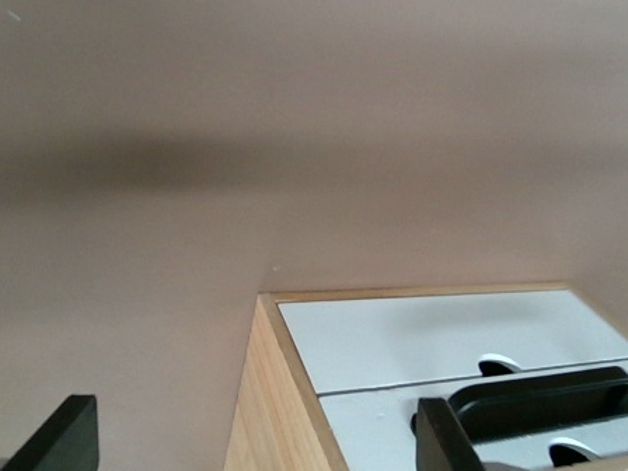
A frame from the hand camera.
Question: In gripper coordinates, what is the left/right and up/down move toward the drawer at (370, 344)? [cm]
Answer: right: 7.0, down: 6.9

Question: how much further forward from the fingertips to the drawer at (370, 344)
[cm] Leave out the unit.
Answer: 25.3

